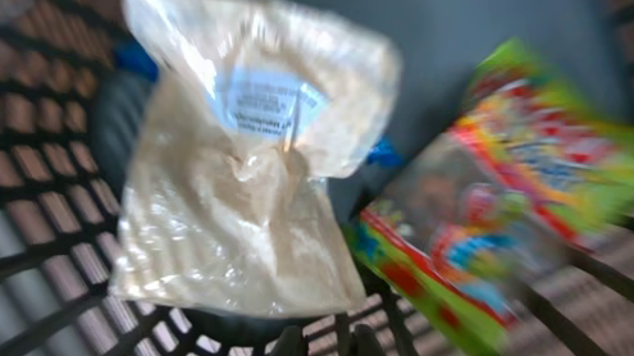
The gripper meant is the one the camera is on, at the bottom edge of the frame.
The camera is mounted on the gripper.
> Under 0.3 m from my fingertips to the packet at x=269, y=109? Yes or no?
yes
